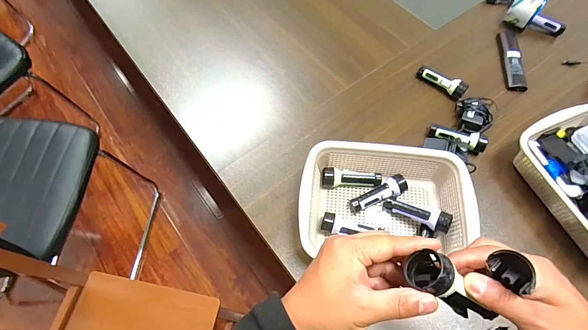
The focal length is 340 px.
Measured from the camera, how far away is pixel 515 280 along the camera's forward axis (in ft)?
0.870

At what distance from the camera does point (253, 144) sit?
66.1cm

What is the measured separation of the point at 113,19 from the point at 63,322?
69.7 cm

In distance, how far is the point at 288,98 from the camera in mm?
711

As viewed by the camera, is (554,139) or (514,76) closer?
(554,139)

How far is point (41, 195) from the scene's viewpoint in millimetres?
922

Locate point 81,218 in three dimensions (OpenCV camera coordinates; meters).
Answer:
(-0.785, 0.199, 1.274)

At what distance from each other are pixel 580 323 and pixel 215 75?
693mm

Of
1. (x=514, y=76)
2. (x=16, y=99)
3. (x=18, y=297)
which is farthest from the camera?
(x=16, y=99)

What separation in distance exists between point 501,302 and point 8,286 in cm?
144.6

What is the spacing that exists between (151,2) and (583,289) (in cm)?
103.7

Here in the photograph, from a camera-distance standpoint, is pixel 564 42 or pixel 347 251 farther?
pixel 564 42

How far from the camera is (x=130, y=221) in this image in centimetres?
128.8

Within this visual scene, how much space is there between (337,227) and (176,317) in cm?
56.3

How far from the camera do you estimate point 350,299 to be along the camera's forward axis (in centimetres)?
26.4

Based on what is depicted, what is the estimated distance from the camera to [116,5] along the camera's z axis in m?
0.814

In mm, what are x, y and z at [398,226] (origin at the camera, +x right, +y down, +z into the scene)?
(179, 106, 591)

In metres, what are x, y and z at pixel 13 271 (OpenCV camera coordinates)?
(-0.569, 0.216, 0.698)

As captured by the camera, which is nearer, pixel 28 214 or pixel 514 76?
pixel 514 76

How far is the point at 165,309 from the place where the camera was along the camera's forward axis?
0.869m

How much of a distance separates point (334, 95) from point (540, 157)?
377 millimetres

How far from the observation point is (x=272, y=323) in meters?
0.266

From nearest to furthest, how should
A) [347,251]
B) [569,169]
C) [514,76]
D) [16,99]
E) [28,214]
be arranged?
[347,251] < [569,169] < [514,76] < [28,214] < [16,99]
